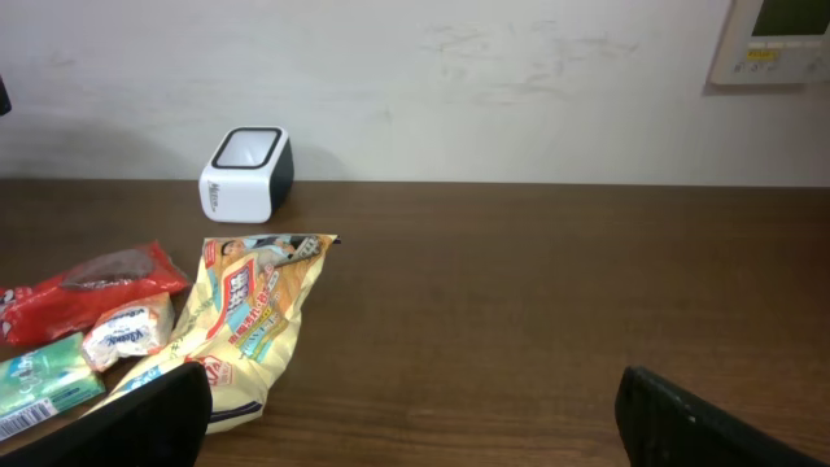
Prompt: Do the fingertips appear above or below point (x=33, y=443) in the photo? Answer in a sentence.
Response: The fingertips appear above point (x=33, y=443) in the photo.

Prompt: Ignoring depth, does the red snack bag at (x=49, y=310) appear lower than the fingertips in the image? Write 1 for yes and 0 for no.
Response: 0.

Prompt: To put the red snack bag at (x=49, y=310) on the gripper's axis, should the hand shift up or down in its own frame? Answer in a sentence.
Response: In gripper coordinates, the vertical direction toward the red snack bag at (x=49, y=310) is down.

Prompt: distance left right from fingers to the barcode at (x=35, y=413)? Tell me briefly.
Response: Should be 245 mm to the left.

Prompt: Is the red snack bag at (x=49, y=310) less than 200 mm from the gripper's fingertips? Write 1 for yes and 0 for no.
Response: 0

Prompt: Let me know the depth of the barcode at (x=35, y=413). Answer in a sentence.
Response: The camera is 271 mm from the barcode at (x=35, y=413).

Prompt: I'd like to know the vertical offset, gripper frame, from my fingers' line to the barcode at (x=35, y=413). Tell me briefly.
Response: Just 149 mm down.

